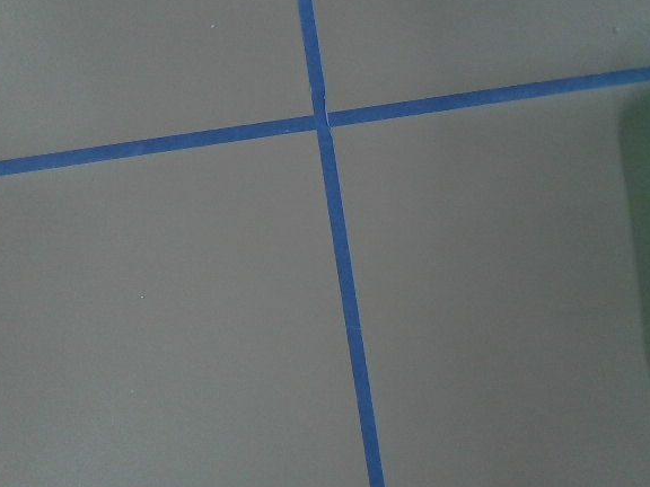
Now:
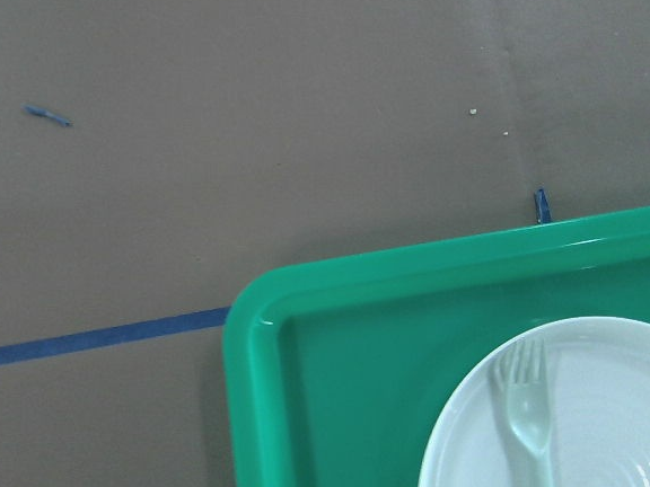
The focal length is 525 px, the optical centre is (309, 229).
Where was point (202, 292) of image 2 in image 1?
[614, 56]
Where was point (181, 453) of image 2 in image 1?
[599, 181]
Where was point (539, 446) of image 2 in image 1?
out of view
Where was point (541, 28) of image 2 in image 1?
out of view
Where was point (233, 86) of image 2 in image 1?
out of view
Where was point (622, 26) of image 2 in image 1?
out of view
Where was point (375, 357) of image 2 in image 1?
out of view
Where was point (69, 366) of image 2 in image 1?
[507, 112]
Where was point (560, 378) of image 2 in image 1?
out of view
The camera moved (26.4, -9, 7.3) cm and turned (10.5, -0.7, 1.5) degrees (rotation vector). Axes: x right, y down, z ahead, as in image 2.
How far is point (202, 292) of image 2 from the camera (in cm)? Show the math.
Match in image 1: (614, 56)
Lens distortion: small
Without the rotation = (614, 56) rotated by (-10.5, 0.7, -1.5) degrees = (606, 149)
Disparity in x = 606 - 202 = 404 px
Pixels from centre = 606 - 309 = 297 px
Depth = (focal length * move right - pixels from centre * move ahead) / disparity = (525 * 26.4 - 297 * 7.3) / 404 = (13860 - 2168.1) / 404 = 11691.9 / 404 = 28.9 cm
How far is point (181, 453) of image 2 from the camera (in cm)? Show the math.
Match in image 1: (599, 181)
Lens distortion: small
Without the rotation = (599, 181) rotated by (-10.5, 0.7, -1.5) degrees = (607, 270)
Disparity in x = 607 - 181 = 426 px
Pixels from centre = 607 - 309 = 298 px
Depth = (focal length * move right - pixels from centre * move ahead) / disparity = (525 * 26.4 - 298 * 7.3) / 426 = (13860 - 2175.4) / 426 = 11684.6 / 426 = 27.4 cm
